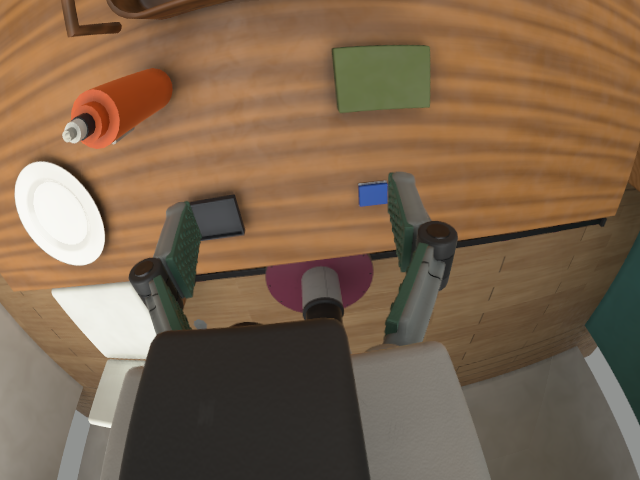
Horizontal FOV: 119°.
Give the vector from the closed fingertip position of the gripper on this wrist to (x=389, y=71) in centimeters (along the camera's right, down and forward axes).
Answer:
(11.3, -22.0, 22.3)

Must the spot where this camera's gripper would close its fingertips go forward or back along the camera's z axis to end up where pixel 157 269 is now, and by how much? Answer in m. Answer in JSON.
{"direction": "back", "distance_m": 0.048}

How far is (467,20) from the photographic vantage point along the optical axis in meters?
0.349

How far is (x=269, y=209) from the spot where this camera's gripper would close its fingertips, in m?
0.386

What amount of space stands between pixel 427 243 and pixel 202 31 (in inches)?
16.97

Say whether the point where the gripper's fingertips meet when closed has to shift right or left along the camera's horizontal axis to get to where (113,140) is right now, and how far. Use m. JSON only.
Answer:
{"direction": "left", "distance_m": 0.204}

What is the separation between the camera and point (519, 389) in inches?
105.73

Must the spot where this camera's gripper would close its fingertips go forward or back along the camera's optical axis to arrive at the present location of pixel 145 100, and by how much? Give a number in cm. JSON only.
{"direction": "forward", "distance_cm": 14.8}

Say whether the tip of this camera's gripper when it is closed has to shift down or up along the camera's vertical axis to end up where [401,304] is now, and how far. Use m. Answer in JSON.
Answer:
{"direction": "down", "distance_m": 0.034}

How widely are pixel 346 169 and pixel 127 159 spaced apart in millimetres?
379

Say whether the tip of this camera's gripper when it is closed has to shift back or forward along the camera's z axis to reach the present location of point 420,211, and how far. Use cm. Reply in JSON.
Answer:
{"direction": "back", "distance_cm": 3.4}

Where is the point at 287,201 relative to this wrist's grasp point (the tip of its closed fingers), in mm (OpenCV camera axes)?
(-40, -51, 371)

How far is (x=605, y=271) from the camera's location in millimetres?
1986

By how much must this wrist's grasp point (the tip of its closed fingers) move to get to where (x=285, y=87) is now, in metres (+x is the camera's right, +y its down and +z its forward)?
(-0.034, -0.207, 0.253)

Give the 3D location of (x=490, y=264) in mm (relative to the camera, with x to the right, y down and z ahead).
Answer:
(1076, 155, 1740)

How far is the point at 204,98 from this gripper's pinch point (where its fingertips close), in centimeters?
35.5

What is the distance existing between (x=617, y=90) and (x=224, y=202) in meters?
0.865

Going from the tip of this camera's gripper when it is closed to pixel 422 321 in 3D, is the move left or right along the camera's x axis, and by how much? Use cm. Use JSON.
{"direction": "right", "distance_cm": 4.7}

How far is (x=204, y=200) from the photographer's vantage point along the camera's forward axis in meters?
0.495

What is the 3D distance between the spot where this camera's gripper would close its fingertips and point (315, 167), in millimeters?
351
